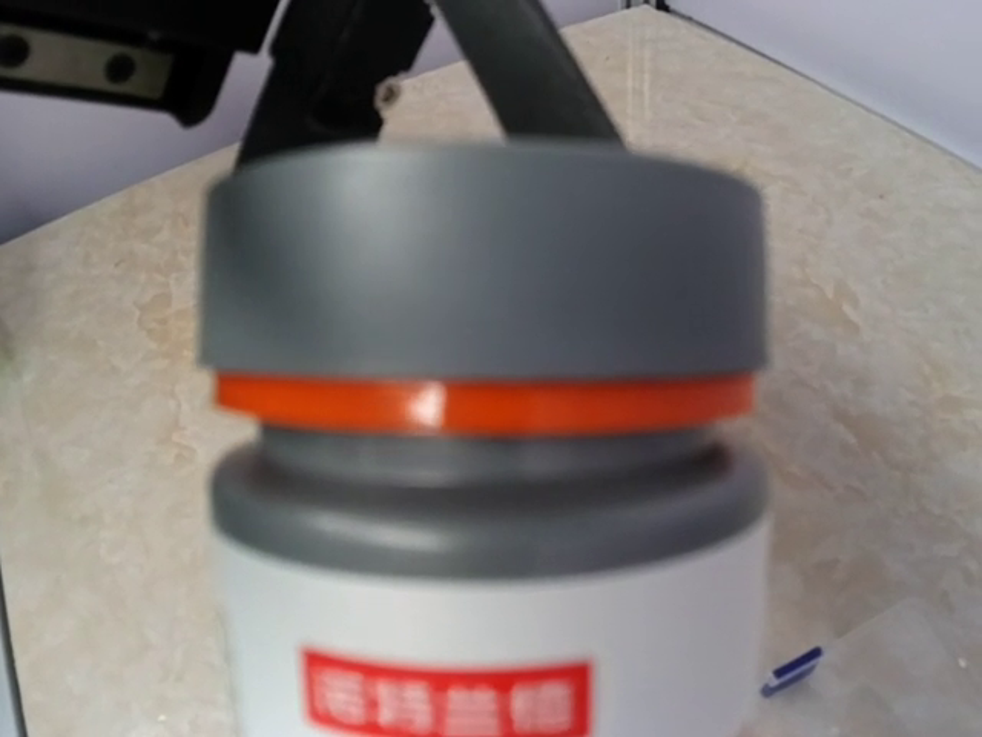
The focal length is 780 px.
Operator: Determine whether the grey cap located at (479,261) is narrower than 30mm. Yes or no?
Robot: Yes.
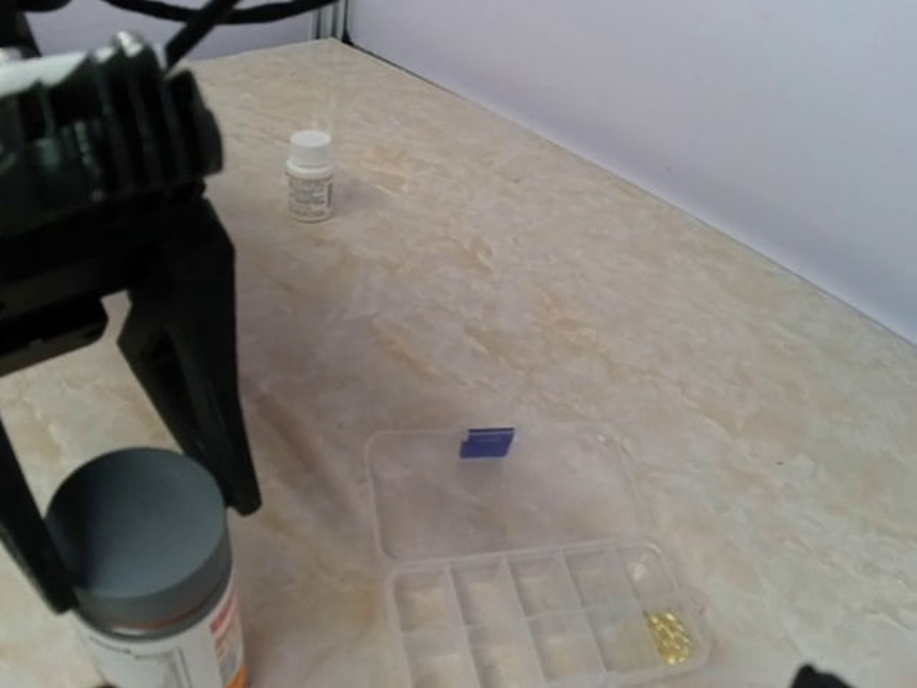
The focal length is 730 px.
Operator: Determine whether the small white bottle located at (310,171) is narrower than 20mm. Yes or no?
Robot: No.
